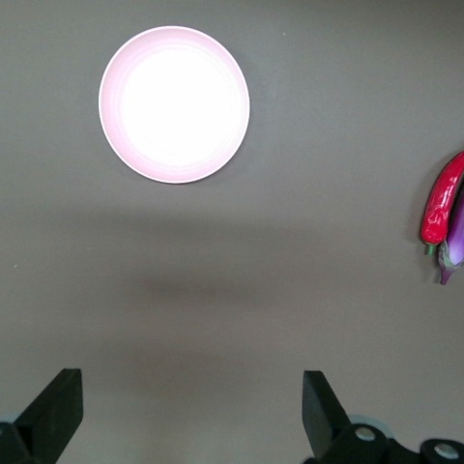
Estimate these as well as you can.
how much do i slide the jaws over and up or down so they're lined up on the pink plate at (174, 94)
Report lengths in millimetres. Number only. Positive means right and up. -48, 223
In the approach direction, what's the distance between the fingertips and the pink plate at (174, 94) (millimetres)? Number only. 360
